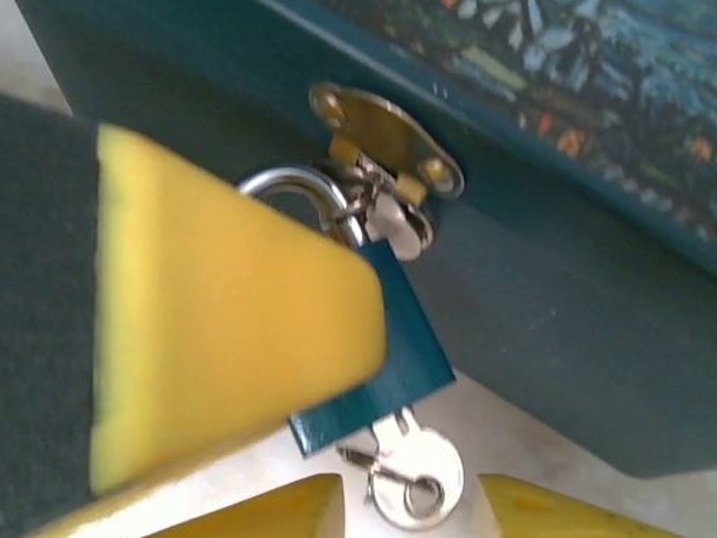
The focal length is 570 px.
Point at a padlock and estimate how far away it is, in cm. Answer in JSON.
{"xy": [417, 369], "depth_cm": 8.3}
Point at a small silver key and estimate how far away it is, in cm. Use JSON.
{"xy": [414, 468], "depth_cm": 8.5}
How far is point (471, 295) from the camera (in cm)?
10.5
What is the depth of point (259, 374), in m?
0.058
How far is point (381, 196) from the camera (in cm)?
8.4
